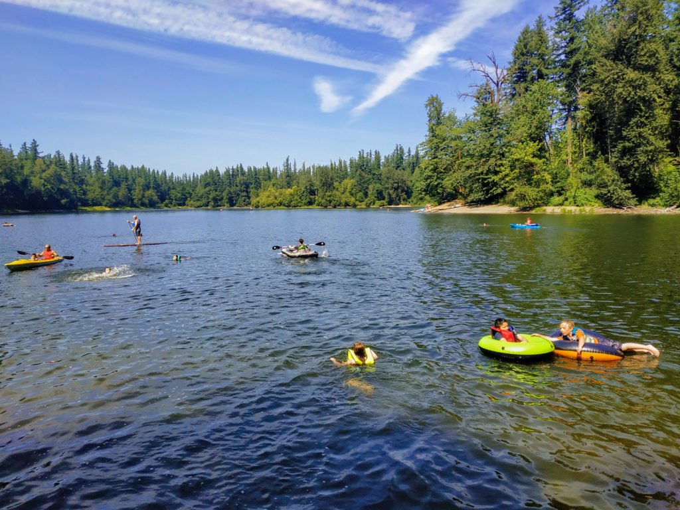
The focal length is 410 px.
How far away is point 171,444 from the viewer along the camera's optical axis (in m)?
8.84

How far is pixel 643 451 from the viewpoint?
830 cm

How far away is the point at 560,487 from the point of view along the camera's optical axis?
7379mm

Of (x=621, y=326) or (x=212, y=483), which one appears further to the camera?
(x=621, y=326)

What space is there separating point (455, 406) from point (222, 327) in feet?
32.3

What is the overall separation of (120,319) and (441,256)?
957 inches

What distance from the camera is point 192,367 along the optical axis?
499 inches

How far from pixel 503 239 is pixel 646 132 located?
113 ft

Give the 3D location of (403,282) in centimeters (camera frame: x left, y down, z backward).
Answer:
(-380, 165, -2483)

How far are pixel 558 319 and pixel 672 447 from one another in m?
8.77

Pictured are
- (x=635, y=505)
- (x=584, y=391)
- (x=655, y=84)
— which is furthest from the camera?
(x=655, y=84)

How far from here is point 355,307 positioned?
63.5ft

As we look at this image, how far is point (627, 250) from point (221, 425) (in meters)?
33.5

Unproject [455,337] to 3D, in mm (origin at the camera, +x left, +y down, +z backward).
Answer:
(-4205, 3000, -15047)

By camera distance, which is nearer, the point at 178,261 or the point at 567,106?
the point at 178,261

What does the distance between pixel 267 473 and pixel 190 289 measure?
1737 cm

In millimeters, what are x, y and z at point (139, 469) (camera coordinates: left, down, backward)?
(3906, 4177, -8062)

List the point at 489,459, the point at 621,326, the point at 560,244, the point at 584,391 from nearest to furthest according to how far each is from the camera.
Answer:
the point at 489,459, the point at 584,391, the point at 621,326, the point at 560,244

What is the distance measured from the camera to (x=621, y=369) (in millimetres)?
12164

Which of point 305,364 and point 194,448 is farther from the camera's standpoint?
point 305,364

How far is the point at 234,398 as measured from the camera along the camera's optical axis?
1077cm

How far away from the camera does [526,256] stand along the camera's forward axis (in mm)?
31906

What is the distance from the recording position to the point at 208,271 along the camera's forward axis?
1173 inches
